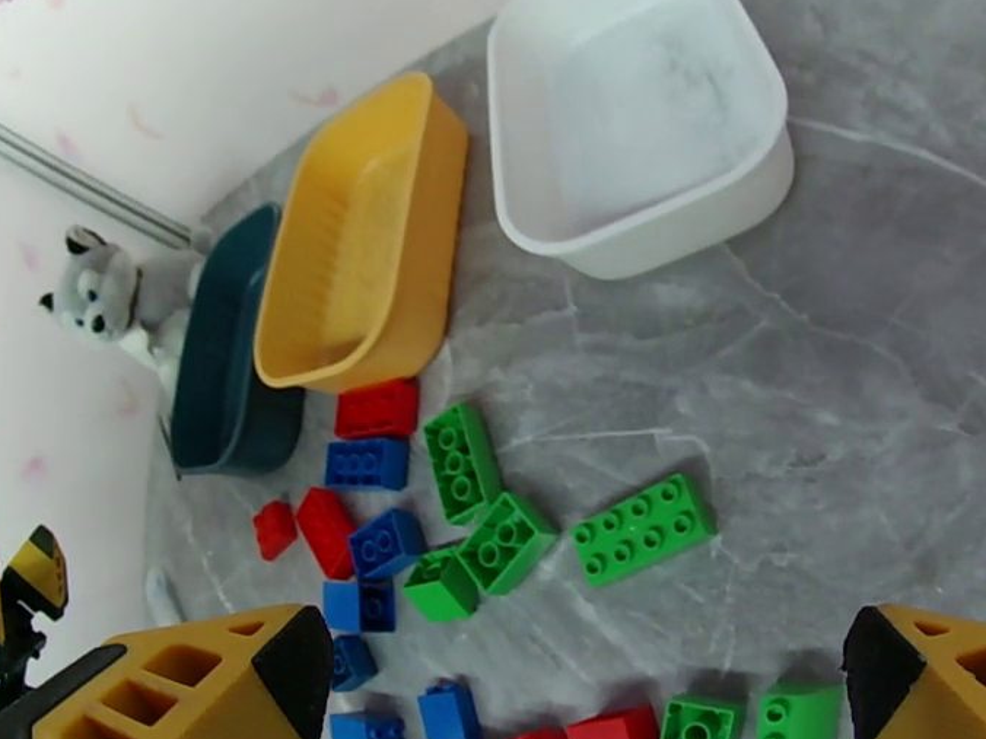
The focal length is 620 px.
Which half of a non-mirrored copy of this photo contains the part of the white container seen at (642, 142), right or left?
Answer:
Right
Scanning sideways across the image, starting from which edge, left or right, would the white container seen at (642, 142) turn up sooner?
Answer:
Right
